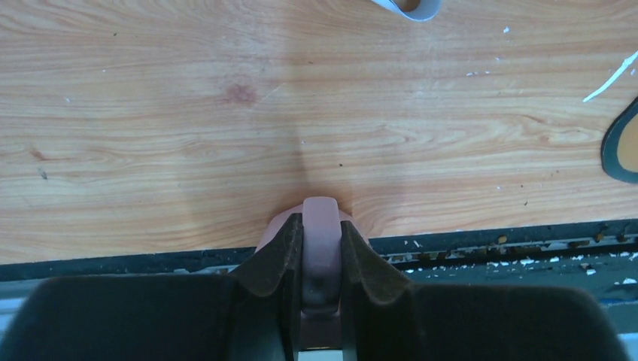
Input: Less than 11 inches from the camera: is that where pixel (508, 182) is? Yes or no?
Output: Yes.
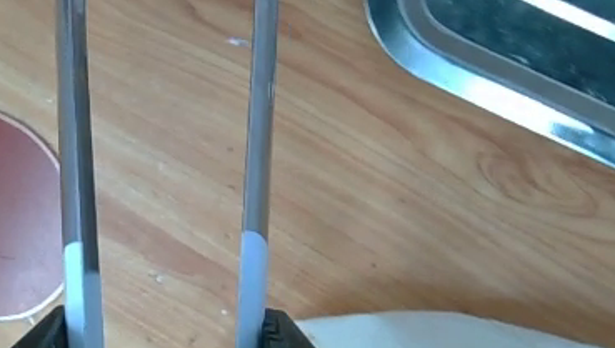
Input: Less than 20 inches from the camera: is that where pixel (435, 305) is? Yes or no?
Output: Yes.
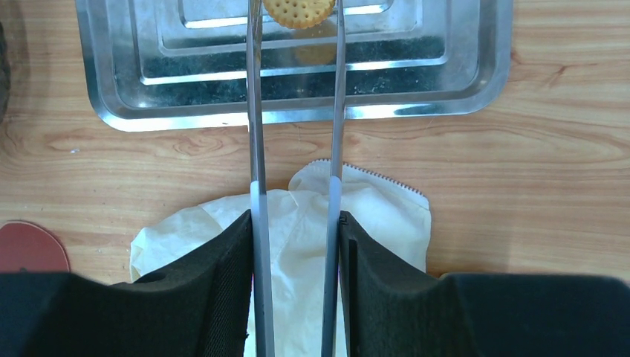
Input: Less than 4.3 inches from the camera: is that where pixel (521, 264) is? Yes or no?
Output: No.
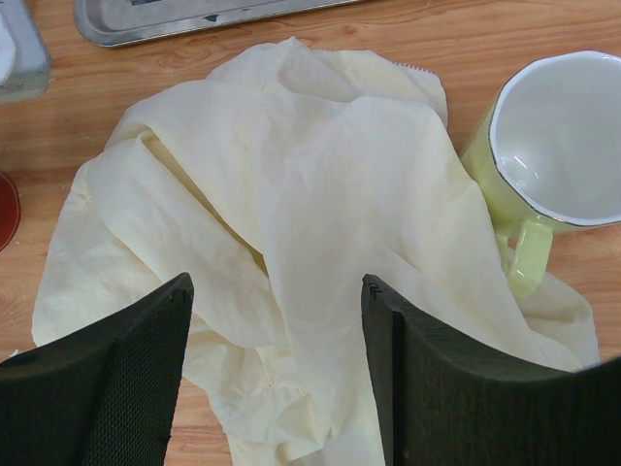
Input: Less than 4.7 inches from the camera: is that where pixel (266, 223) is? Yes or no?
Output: No.
